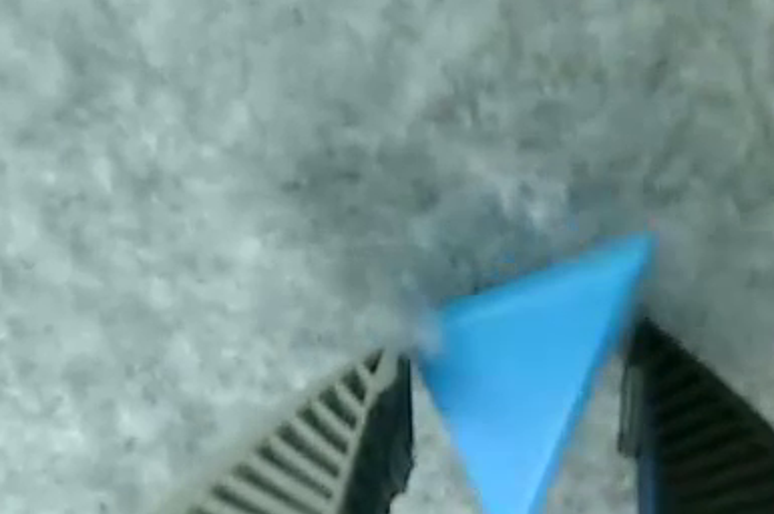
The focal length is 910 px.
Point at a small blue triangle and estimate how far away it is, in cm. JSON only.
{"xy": [525, 346], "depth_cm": 11.0}
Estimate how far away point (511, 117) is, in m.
0.108
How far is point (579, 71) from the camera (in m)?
0.106
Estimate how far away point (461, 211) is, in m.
0.112
